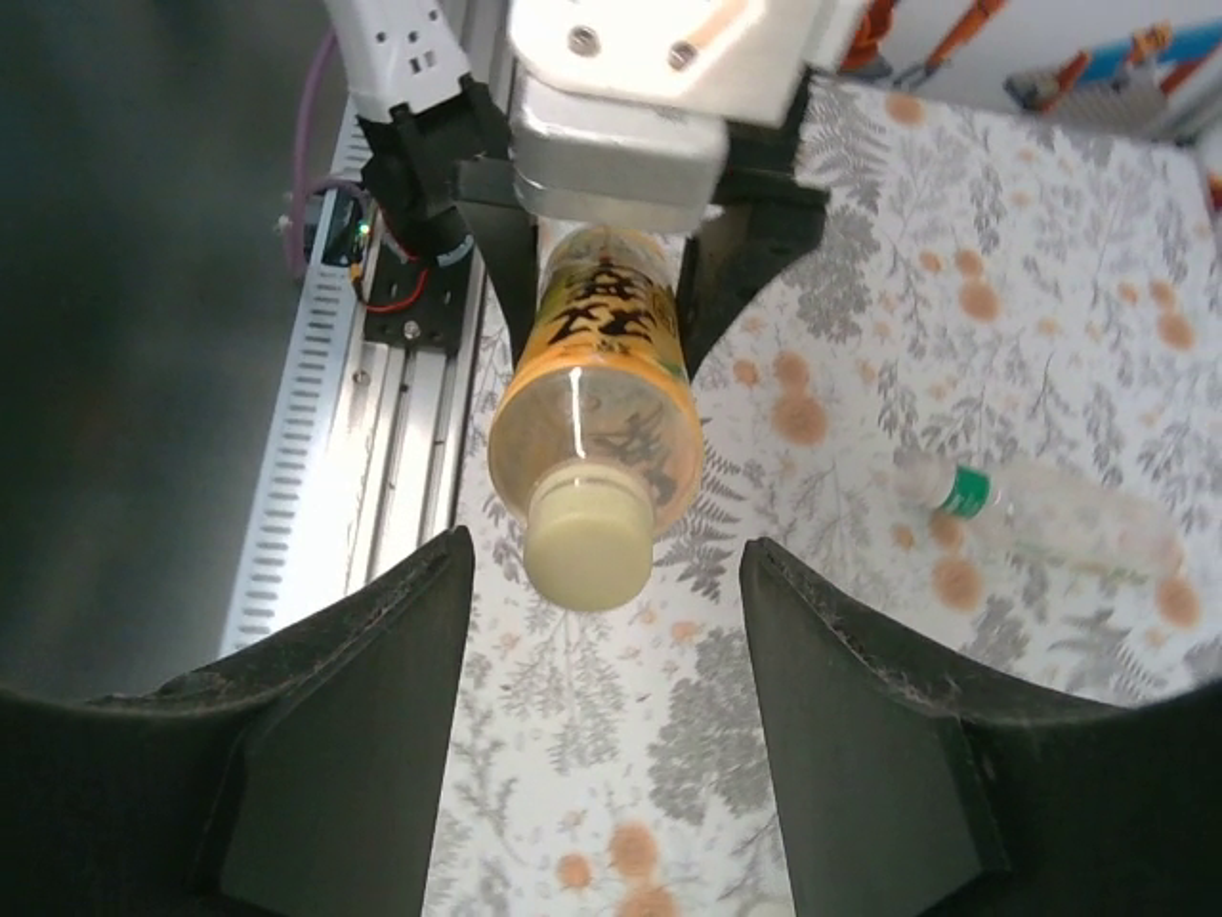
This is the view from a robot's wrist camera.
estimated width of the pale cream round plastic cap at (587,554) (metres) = 0.029
